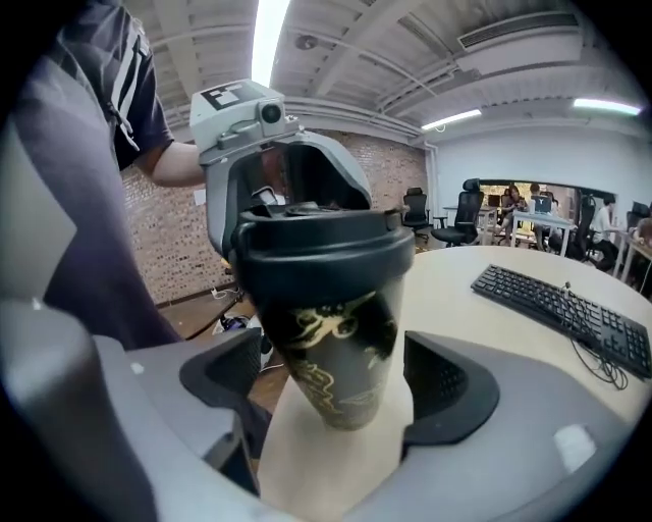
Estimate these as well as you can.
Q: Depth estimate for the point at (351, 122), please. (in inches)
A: approximately 88.5in
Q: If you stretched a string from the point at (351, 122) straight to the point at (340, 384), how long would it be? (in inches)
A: approximately 129.8in
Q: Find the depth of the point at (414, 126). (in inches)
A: approximately 91.3in
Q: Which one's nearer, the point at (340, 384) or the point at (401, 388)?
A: the point at (340, 384)
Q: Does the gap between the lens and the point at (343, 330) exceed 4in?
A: no
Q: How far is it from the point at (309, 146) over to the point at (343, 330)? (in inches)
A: approximately 5.7in
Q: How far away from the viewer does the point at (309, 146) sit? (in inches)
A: approximately 4.8in
